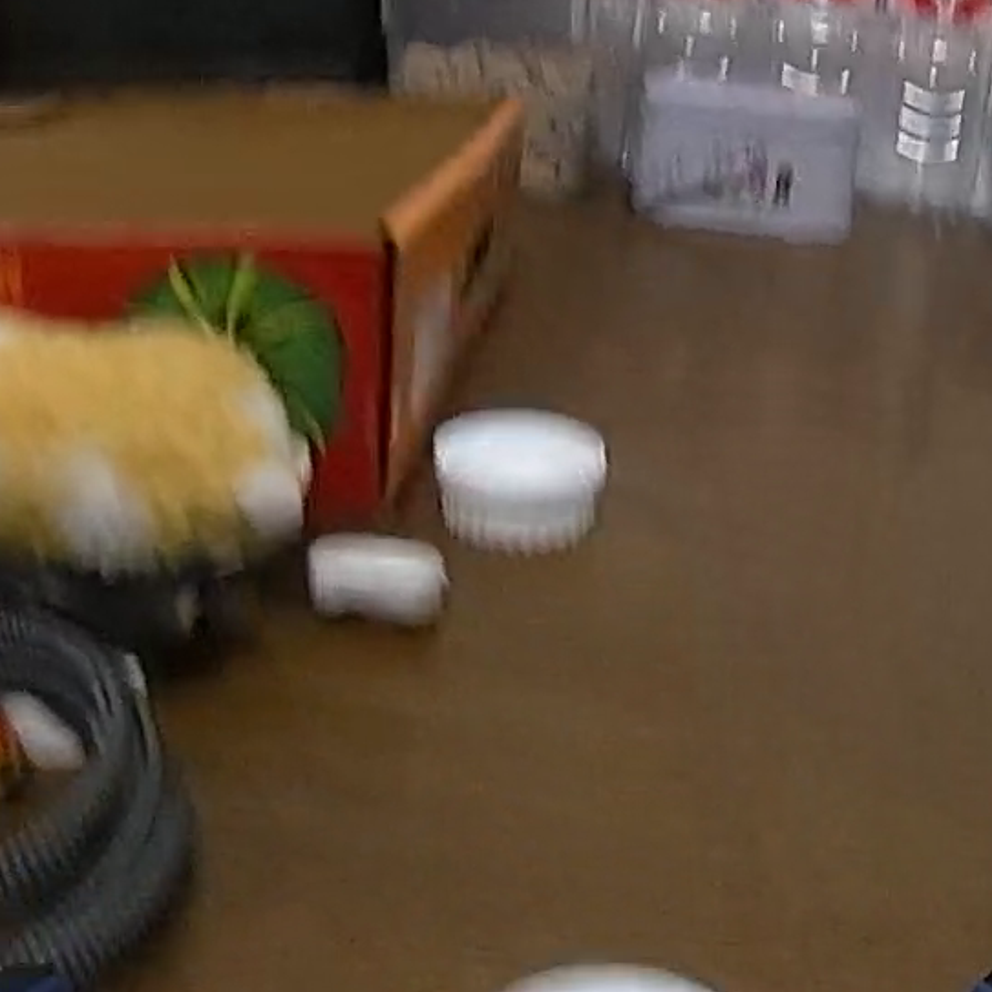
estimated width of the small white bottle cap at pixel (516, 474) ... 1.5 inches.
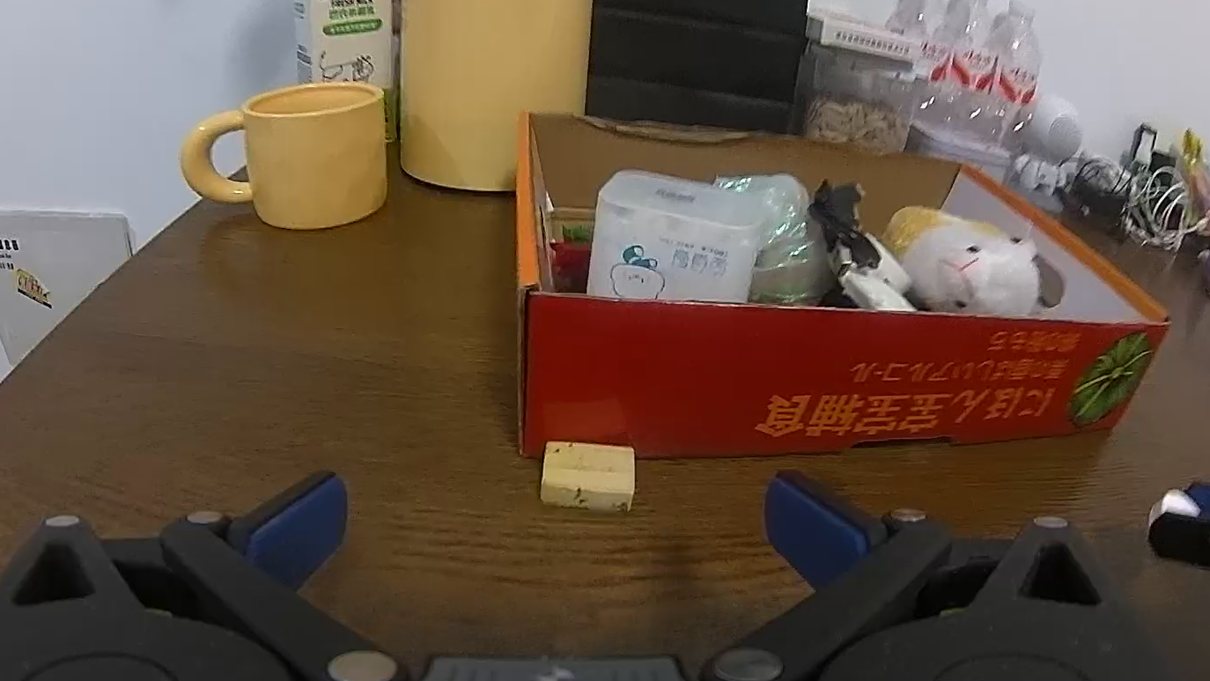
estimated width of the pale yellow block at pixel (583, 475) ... 1.2 inches.
